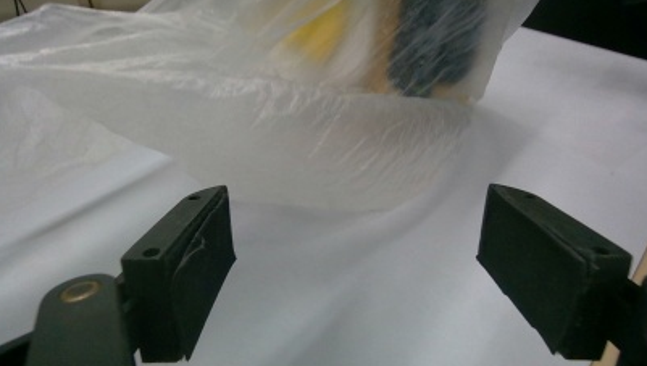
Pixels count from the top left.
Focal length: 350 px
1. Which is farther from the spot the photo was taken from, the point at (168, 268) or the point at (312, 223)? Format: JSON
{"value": "point at (312, 223)"}
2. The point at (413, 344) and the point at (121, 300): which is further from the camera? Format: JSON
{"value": "point at (413, 344)"}
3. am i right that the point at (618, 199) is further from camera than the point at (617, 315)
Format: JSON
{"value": true}
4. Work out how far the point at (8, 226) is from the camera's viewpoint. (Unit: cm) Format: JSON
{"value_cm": 19.3}
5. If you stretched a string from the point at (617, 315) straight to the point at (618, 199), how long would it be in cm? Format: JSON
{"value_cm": 26.0}
